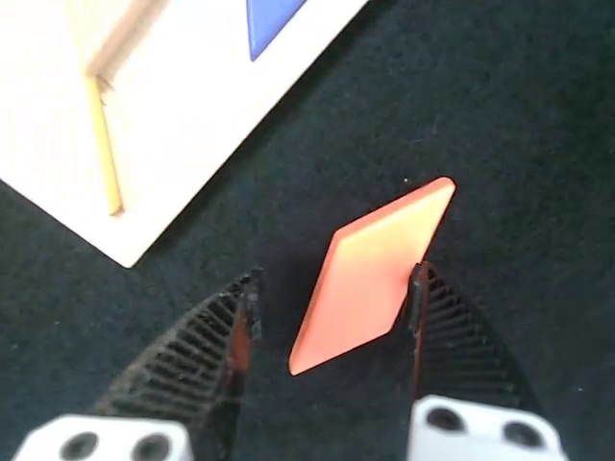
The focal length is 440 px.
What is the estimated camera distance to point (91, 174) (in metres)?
0.12

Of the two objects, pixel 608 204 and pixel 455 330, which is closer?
pixel 455 330

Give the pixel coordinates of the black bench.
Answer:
(519, 115)

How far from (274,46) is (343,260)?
0.06 meters

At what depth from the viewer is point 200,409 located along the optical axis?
8.1cm

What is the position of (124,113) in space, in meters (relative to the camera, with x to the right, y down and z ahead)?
(-0.046, -0.028, 0.113)

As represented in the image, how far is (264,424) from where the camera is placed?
0.15m

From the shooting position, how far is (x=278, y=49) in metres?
0.11

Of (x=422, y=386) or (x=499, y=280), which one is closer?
(x=422, y=386)

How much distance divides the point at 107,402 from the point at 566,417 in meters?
0.16

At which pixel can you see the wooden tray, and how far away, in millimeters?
(183, 115), 113 millimeters

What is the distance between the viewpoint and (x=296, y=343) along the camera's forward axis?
0.14 m

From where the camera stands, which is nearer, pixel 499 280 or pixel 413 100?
pixel 413 100

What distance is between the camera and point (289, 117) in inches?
4.65

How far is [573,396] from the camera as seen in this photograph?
15.9 cm

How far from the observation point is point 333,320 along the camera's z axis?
5.35 inches

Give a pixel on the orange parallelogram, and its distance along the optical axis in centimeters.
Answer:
[370, 279], 13.0 centimeters

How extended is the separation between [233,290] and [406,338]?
0.210 feet

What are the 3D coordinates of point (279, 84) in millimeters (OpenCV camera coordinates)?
(-6, -36, 112)

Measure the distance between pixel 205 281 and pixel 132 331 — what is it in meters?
0.03
